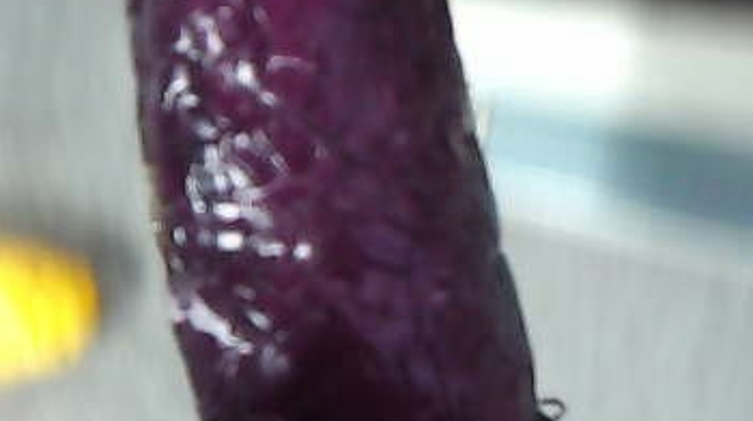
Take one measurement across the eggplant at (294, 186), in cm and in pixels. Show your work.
Actual size ≈ 3.4 cm
Opposite edges: (155, 212), (479, 152)
Size in the image = √((479 - 155)² + (212 - 152)²) = 330 px
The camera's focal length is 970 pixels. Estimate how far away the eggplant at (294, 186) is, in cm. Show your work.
Depth = focal length × actual size / size in the image = 970 × 3.4 / 330 = 10.0 cm
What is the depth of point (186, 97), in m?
0.09
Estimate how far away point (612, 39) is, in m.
0.23
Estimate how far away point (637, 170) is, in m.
0.23
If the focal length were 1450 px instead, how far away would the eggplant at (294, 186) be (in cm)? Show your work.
Depth = focal length × actual size / size in the image = 1450 × 3.4 / 330 = 14.9 cm
